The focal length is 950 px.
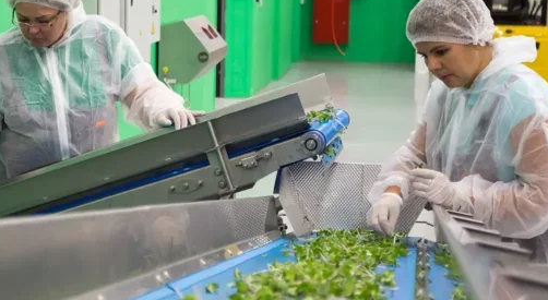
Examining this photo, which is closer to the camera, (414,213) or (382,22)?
(414,213)

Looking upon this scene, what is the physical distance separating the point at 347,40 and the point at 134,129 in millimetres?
7350

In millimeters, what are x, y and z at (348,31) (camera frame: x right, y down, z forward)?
(1039, -1654, 13187)

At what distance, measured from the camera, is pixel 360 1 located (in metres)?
13.1

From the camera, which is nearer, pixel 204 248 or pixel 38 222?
pixel 38 222

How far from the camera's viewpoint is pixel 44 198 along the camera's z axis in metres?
3.06

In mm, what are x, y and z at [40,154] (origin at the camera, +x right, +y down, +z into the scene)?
(-823, 15, 3330)

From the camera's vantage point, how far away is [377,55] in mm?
13217

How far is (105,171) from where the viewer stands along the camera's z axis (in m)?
3.01

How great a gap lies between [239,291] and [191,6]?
5.74 meters

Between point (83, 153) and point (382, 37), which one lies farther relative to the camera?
point (382, 37)

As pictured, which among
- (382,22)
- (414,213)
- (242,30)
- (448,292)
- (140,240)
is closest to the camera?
(448,292)

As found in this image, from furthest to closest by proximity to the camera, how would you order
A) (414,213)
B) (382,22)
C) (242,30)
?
(382,22) > (242,30) > (414,213)

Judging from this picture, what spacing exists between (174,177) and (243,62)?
6.40 metres

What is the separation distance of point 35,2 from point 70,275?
4.67 feet

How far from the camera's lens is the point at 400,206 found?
2711 mm

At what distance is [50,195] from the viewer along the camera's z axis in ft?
10.0

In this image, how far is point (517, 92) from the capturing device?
2.44 meters

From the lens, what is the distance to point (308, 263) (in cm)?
228

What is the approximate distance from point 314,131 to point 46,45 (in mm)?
1030

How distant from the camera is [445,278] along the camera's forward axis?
6.71ft

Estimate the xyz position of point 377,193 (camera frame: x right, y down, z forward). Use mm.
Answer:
(302, 128, 2775)

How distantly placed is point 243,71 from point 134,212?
726 cm
